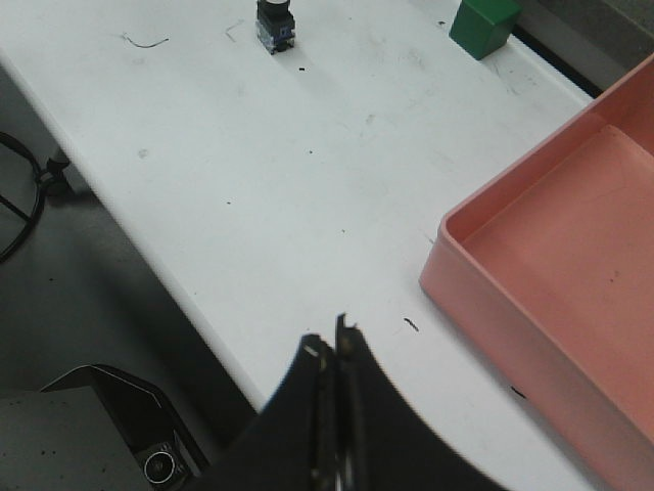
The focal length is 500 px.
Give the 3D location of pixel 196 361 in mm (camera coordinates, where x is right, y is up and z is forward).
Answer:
(-274, -276, 1089)

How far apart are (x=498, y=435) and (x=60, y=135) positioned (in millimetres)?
454

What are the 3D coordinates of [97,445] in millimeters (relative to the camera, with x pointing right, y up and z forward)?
(-317, -296, 710)

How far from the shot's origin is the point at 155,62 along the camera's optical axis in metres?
0.517

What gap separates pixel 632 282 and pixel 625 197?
3.56 inches

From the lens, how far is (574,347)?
0.421 meters

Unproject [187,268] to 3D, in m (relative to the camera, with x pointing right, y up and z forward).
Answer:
(-0.114, -0.029, 0.420)

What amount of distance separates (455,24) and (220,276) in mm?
383

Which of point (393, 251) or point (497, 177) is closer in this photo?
point (497, 177)

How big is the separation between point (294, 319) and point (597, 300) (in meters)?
0.264

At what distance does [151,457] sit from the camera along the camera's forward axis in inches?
35.17

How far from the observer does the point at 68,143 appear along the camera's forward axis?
46.3 centimetres

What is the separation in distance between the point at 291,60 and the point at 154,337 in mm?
772

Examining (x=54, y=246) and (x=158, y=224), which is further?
(x=54, y=246)

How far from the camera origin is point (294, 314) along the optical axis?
16.23 inches

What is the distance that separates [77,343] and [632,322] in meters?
1.030

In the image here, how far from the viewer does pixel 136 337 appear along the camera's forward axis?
109.9 cm

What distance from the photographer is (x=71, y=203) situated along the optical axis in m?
1.225

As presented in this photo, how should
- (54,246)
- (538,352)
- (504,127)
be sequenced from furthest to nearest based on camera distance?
1. (54,246)
2. (504,127)
3. (538,352)

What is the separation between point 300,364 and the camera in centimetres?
9.8

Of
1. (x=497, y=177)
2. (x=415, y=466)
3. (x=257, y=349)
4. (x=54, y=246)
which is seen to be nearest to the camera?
(x=415, y=466)

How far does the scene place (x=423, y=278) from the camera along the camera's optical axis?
417 mm

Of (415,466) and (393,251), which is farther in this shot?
(393,251)
